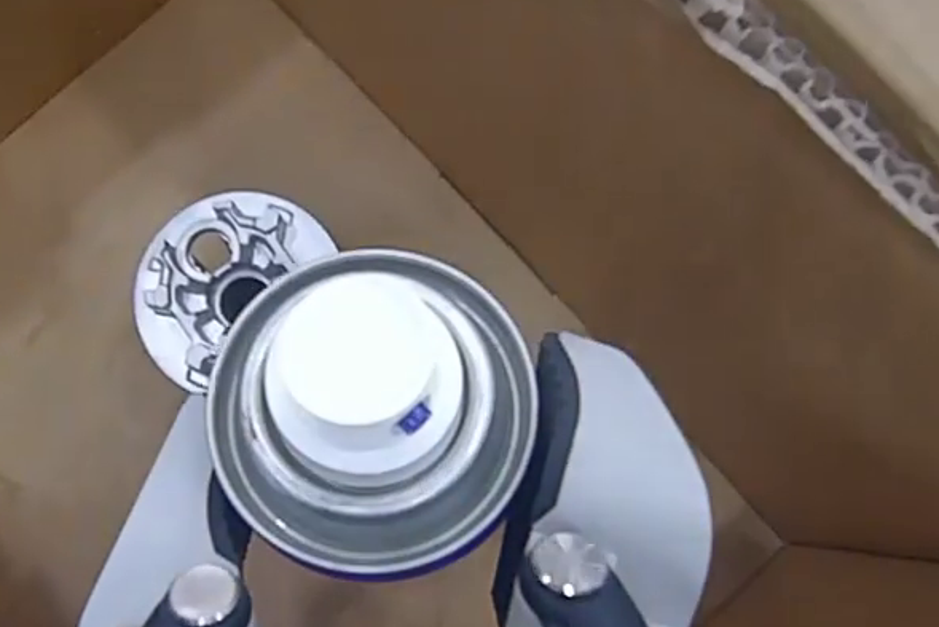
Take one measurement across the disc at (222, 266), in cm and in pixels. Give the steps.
Actual size ≈ 5.6 cm
Endpoints: (145, 350), (286, 199)
Size in pixels = √((286 − 145)² + (350 − 199)²) = 207 px
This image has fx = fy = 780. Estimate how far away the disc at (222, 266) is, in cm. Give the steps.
Distance = focal length × actual size / size in pixels = 780 × 5.6 / 207 = 21.1 cm
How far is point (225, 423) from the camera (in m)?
0.10
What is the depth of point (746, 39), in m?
0.12
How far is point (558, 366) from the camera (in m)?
0.10
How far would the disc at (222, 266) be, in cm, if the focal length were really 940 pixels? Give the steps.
Distance = focal length × actual size / size in pixels = 940 × 5.6 / 207 = 25.4 cm
